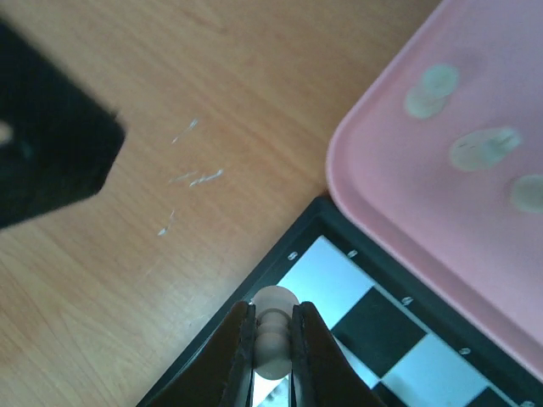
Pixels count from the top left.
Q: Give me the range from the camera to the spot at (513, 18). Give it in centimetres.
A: 14.8
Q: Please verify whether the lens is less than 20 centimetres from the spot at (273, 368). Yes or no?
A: yes
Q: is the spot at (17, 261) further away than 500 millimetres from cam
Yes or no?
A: no
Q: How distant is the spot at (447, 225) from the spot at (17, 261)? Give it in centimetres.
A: 26.1
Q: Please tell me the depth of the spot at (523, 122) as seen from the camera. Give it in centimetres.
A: 14.8
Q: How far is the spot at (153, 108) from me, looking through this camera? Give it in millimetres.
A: 193
